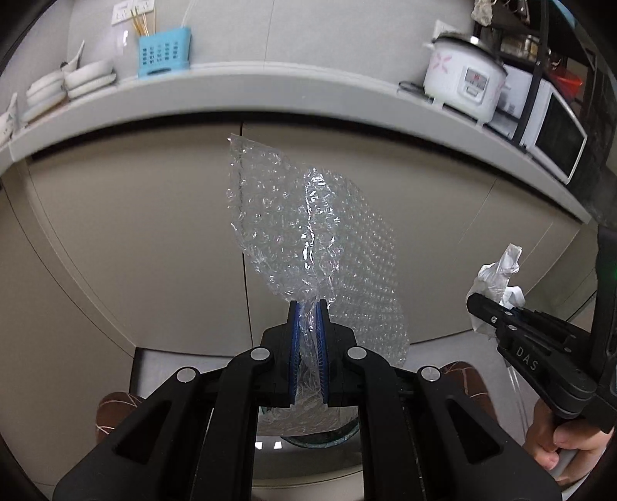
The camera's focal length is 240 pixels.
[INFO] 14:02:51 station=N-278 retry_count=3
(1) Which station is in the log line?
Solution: N-278
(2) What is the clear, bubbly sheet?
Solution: Bubble wrap
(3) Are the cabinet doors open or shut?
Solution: The cabinet doors are shut.
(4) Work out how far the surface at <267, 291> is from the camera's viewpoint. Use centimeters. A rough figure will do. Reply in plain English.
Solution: 45cm or so.
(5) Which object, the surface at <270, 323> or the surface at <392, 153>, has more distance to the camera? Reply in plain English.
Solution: That's the surface at <270, 323>.
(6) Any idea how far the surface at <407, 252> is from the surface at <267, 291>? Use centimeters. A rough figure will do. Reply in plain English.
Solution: About 27cm, straight-line.
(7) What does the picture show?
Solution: A wide-angle view of a kitchen where a black gripper holds a sheet of clear packaging in front of beige cabinets, while another gripper on the right holds a crumpled white piece.
